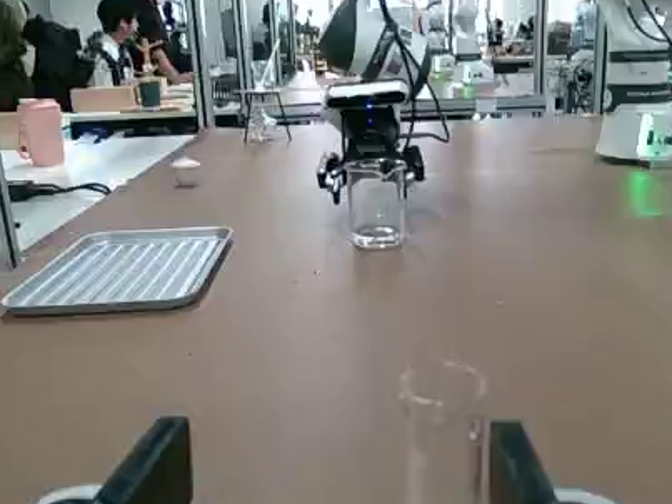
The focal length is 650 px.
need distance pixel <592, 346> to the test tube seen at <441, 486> 0.325 metres
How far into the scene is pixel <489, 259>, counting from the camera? 0.733 metres
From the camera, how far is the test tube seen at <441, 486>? 0.248 metres
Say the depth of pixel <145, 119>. 2.507 metres
